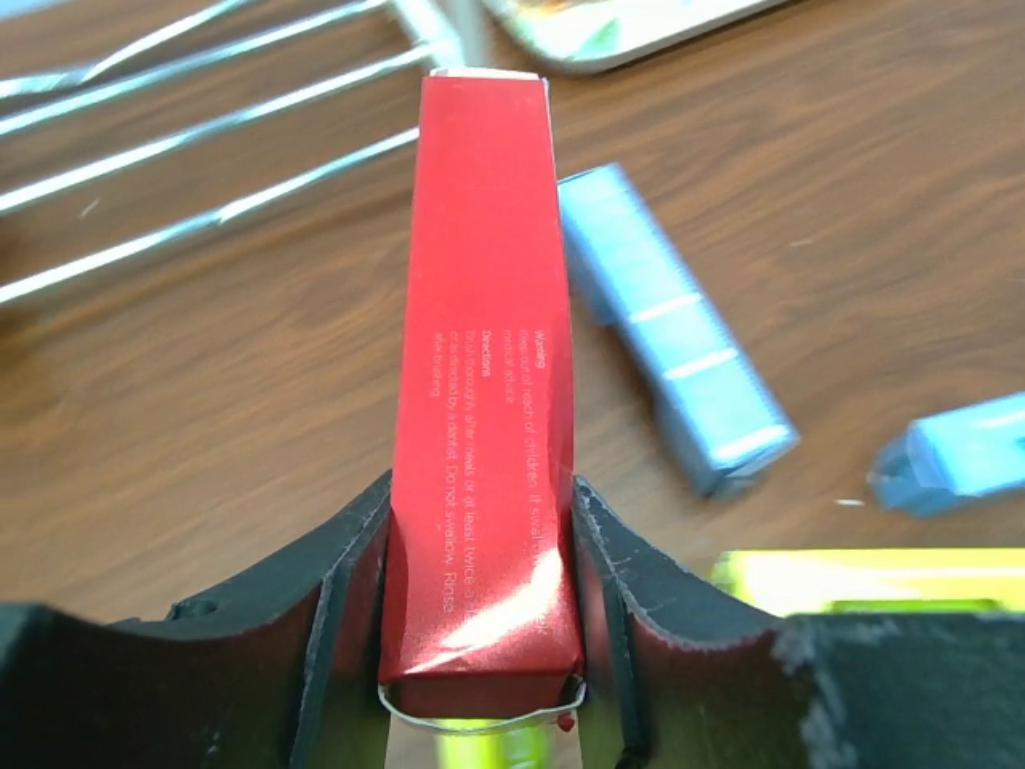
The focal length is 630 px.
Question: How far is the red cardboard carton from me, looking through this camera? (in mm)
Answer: About 147 mm.

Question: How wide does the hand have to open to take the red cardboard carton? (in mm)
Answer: About 38 mm.

